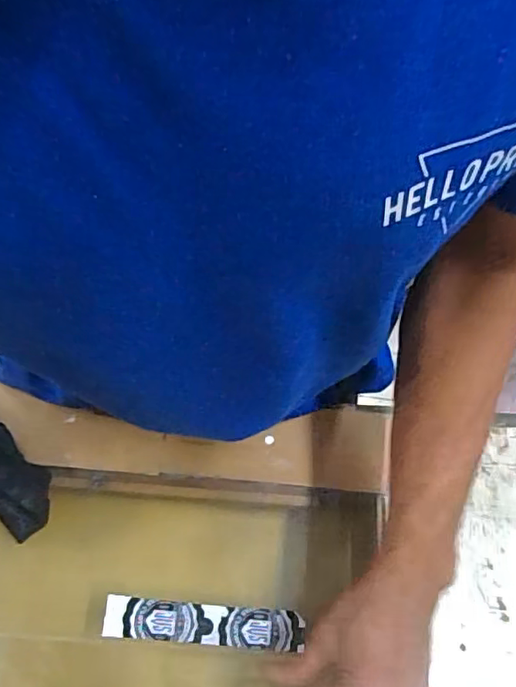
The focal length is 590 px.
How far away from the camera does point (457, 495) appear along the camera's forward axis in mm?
388

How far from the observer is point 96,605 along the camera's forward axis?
0.481 meters

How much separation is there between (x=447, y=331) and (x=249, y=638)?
278 mm

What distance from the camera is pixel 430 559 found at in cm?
37.8

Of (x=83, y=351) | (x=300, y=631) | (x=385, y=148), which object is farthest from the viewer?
(x=300, y=631)

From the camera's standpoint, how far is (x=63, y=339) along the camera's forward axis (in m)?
0.294

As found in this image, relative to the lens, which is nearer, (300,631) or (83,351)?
(83,351)

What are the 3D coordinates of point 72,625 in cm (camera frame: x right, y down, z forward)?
(-15.8, 24.1, 47.1)

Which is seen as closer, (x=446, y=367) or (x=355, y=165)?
(x=355, y=165)

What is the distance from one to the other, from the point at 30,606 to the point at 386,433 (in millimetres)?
350

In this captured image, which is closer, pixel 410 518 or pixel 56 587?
pixel 410 518

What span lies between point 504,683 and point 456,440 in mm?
215

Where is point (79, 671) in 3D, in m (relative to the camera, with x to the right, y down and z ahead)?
(-0.149, 0.275, 0.458)

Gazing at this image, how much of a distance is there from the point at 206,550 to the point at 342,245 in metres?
0.359

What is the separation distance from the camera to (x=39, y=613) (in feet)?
1.580

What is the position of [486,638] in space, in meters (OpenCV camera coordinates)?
(0.185, 0.239, 0.449)

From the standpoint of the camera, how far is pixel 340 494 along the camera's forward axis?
54.5 centimetres

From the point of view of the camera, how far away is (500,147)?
224 millimetres

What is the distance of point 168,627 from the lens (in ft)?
1.447

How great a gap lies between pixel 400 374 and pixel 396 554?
0.128m

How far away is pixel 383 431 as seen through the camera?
20.76 inches

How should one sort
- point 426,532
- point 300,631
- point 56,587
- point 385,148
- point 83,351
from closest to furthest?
1. point 385,148
2. point 83,351
3. point 426,532
4. point 300,631
5. point 56,587
